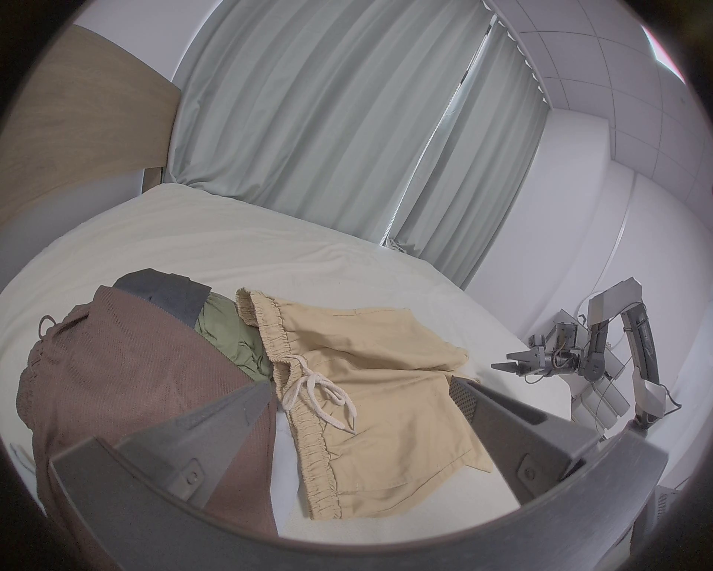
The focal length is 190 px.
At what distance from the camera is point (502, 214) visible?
1.696 meters

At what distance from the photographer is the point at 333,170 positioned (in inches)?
39.62

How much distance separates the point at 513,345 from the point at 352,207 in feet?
3.955

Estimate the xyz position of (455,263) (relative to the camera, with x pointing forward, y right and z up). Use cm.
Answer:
(183.2, 100.8, 23.4)

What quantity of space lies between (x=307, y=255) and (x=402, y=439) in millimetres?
553

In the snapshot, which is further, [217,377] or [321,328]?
[321,328]

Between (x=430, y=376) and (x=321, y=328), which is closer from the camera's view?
(x=321, y=328)

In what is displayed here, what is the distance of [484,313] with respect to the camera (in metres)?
1.026

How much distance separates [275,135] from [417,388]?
3.788 feet

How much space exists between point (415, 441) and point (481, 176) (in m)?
1.949

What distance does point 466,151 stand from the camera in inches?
45.71

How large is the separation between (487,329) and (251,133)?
148.0 centimetres

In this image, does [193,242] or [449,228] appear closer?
[193,242]

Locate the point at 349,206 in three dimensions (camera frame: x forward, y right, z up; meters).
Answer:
(1.177, -0.043, 0.509)

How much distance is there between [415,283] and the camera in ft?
2.951

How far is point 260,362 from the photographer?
0.214m

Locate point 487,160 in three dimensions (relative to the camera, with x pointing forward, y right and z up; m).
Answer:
(1.294, 1.146, 1.094)

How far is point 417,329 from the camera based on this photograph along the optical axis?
19.52 inches

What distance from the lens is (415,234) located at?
146.6cm

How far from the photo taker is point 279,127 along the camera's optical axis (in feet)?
2.468

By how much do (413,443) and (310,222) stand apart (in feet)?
3.672

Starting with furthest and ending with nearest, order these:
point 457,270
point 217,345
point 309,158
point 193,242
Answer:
point 457,270 > point 309,158 > point 193,242 > point 217,345

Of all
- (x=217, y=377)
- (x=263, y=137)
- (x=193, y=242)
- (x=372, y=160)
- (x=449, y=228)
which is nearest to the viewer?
(x=217, y=377)
